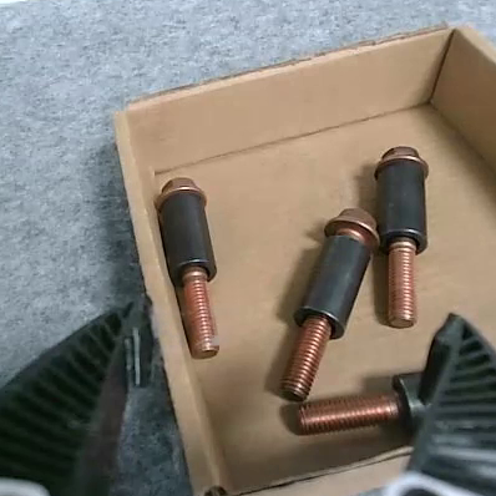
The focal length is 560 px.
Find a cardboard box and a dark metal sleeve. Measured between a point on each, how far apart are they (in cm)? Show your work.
Cardboard box: pixel (283, 142), depth: about 26.1 cm
Dark metal sleeve: pixel (344, 258), depth: about 19.9 cm
Difference in the image plane: about 4.9 cm
Depth difference = 26.1 - 19.9 = 6.2 cm
Total distance = sqrt(difference in the image plane^2 + depth difference^2) = sqrt(4.9^2 + 6.2^2) = 7.9 cm
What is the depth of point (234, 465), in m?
0.173
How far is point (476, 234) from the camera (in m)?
0.216
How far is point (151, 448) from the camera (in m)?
0.180
